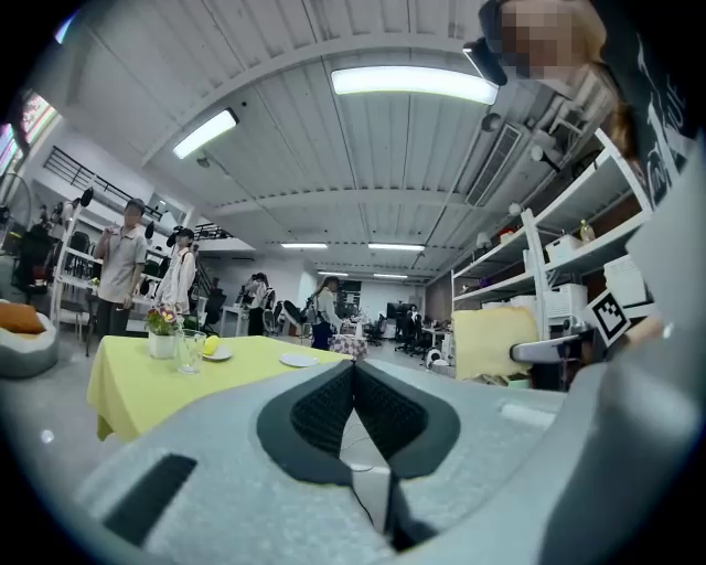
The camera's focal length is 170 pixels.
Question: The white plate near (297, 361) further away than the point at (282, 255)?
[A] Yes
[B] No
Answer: B

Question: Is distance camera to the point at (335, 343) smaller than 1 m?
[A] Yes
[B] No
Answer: B

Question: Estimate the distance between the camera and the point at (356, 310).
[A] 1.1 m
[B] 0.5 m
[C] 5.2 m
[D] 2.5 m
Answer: C

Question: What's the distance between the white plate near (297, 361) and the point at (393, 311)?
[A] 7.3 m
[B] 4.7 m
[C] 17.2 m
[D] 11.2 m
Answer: B

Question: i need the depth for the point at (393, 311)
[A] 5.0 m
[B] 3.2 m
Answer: A

